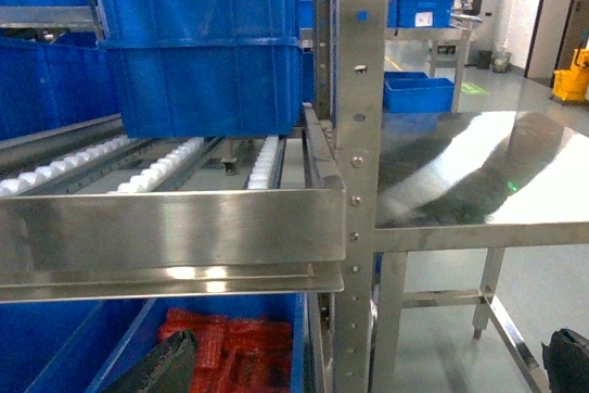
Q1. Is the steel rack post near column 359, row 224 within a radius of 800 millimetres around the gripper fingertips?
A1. yep

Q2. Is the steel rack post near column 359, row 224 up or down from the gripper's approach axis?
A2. down

